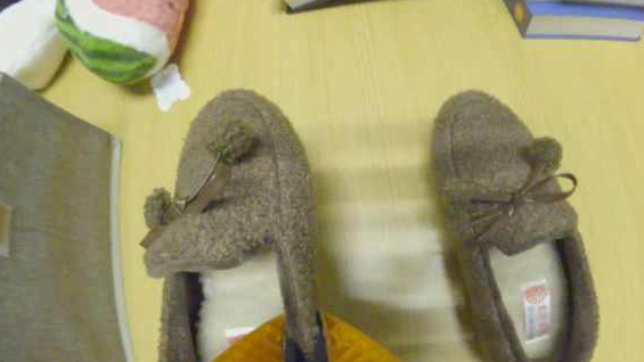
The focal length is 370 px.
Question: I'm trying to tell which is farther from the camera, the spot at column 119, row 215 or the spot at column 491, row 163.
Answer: The spot at column 119, row 215.

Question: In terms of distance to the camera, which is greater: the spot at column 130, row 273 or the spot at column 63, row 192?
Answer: The spot at column 130, row 273.

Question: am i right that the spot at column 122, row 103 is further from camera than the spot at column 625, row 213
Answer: Yes.

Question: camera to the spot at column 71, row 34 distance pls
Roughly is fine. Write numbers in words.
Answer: Twenty-eight centimetres.

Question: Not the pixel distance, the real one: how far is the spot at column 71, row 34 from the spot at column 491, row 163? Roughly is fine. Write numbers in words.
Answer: Forty centimetres.

